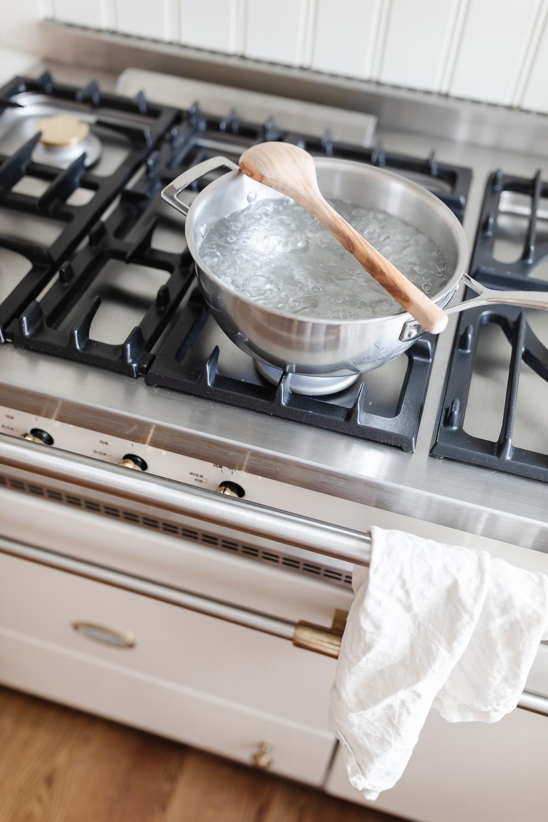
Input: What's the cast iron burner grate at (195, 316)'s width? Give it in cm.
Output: Close to 31.8cm.
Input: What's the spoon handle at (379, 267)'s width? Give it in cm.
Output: Close to 1.8cm.
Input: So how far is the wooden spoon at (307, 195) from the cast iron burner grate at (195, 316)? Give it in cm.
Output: Somewhere around 17.4cm.
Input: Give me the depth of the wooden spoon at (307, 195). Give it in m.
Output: The wooden spoon at (307, 195) sits about 0.985m away.
